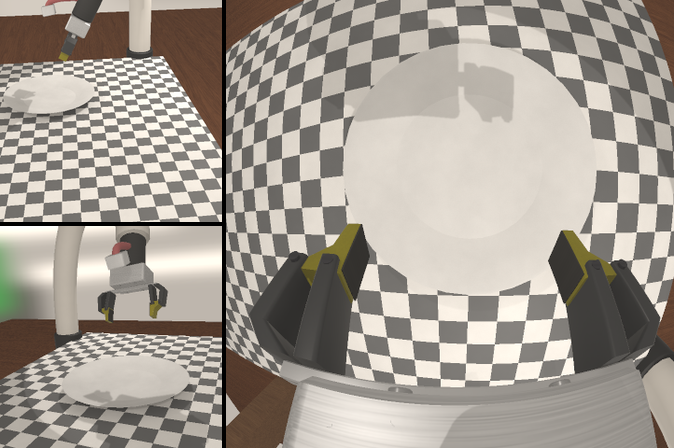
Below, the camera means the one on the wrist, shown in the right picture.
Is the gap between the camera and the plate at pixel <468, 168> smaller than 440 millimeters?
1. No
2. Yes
2
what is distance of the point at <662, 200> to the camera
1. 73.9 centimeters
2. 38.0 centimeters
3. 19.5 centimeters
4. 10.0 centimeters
3
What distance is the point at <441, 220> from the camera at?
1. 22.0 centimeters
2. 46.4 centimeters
1
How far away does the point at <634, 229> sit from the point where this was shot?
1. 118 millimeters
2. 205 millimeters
2
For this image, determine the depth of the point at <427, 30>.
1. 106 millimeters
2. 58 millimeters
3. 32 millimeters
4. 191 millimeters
4
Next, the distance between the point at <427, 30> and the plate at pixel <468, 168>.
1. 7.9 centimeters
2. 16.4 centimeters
2
